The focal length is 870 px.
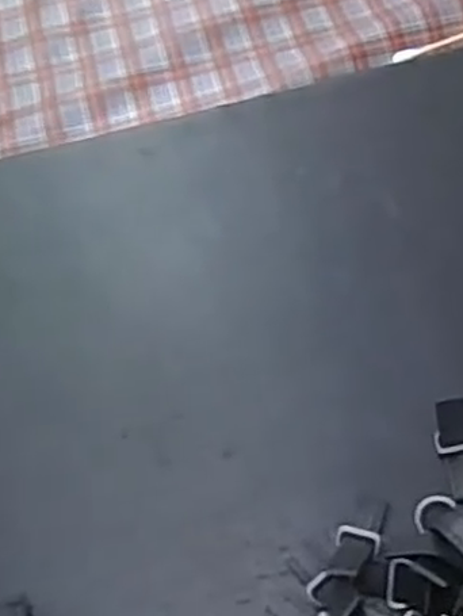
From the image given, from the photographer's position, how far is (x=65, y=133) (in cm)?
39.1

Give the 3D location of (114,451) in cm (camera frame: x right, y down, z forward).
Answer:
(-3.7, 4.6, 29.9)

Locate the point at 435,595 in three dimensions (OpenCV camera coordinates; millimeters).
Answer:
(56, 78, 240)

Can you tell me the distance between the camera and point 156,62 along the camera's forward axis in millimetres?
406

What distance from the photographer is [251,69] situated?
395 mm

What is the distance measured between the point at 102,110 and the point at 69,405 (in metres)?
0.151

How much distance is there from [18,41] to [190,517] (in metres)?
0.256

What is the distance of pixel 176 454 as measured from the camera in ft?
0.970

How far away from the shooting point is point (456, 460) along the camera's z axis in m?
0.271

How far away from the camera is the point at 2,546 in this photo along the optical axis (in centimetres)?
28.3

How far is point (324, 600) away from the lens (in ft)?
0.837

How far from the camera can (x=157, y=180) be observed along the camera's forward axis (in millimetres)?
347

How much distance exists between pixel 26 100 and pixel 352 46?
0.152m

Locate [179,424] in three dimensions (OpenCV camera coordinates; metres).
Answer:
(-0.016, 0.038, 0.300)

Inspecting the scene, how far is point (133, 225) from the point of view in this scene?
34.0 centimetres
